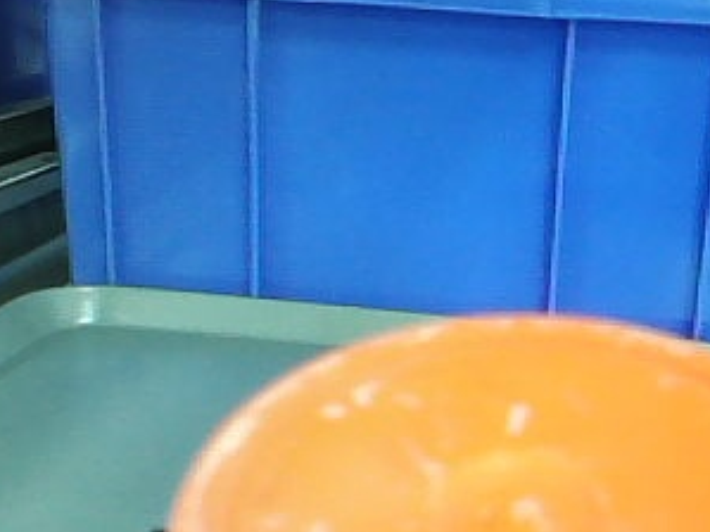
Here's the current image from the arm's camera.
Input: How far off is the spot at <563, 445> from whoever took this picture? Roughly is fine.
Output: Relative to the camera, the spot at <563, 445> sits at a depth of 8 centimetres.
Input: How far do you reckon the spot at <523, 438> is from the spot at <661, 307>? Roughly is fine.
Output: As the crow flies, the spot at <523, 438> to the spot at <661, 307> is 45 centimetres.
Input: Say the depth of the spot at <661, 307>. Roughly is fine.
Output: The camera sees the spot at <661, 307> at a depth of 52 centimetres.
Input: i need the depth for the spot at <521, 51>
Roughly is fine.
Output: By my estimate, the spot at <521, 51> is 50 centimetres from the camera.
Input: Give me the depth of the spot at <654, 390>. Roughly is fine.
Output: From where the picture was taken, the spot at <654, 390> is about 9 centimetres away.
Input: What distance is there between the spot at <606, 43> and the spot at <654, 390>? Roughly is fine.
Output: The vector from the spot at <606, 43> to the spot at <654, 390> has a length of 42 centimetres.
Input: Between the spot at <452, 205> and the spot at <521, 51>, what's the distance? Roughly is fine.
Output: The real-world distance between the spot at <452, 205> and the spot at <521, 51> is approximately 8 centimetres.
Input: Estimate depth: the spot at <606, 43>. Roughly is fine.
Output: The scene depth at the spot at <606, 43> is 49 centimetres.
